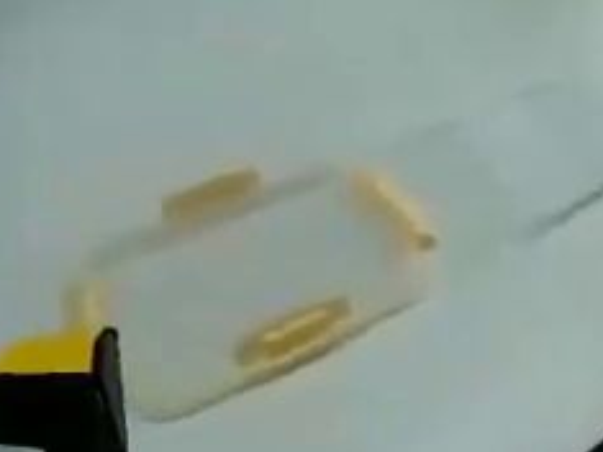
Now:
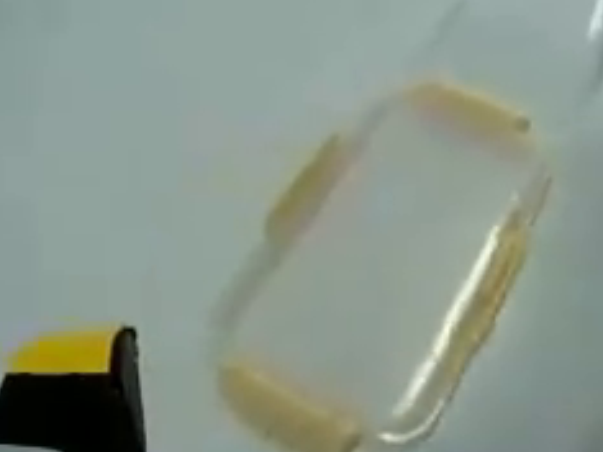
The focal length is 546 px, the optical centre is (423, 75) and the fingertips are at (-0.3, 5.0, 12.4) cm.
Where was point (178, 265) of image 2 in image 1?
[94, 210]
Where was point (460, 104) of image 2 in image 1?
[381, 201]
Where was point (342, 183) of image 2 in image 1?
[247, 217]
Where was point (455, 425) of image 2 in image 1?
[209, 425]
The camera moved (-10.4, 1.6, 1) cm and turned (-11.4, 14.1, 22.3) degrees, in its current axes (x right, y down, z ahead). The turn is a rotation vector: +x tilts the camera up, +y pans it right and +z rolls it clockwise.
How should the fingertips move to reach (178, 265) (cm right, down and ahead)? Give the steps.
Match in image 1: (94, 210)
Lens distortion: too large to triangulate
Depth ≈ 23.8 cm
Right of the camera ≈ -12.1 cm
Down from the camera ≈ 9.4 cm
Offset = (right, down, depth) - fingertips = (-12.1, 9.4, 23.8) - (-0.3, 5.0, 12.4) = (-11.8, 4.4, 11.4) cm
Would the fingertips close on that exact spot? no
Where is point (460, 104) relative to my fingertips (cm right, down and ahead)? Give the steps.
Match in image 1: (381, 201)
Lens distortion: small
Corrected for the turn = (381, 201) rotated by (11.4, -14.1, -22.3) degrees = (278, 128)
Disparity in x = 278 - 460 = -182 px
Pixels from centre = 278 - 423 = -145 px
Depth = (focal length × move right - pixels from centre × move ahead) / disparity = (546 × (-10.4) - (-145) × 1) / (-182) = (-5678.4 - (-145)) / (-182) = -5533.4 / (-182) = 30.4 cm
Right of the camera = (x - centre x) × depth / focal length = (460 - 423) × 30.4 / 546 = 2.1 cm
Down from the camera = (y - centre y) × depth / focal length = (104 - 75) × 30.4 / 546 = 1.6 cm
Offset = (right, down, depth) - fingertips = (2.1, 1.6, 30.4) - (-0.3, 5.0, 12.4) = (2.4, -3.4, 18.0) cm
Would the fingertips close on that exact spot? no
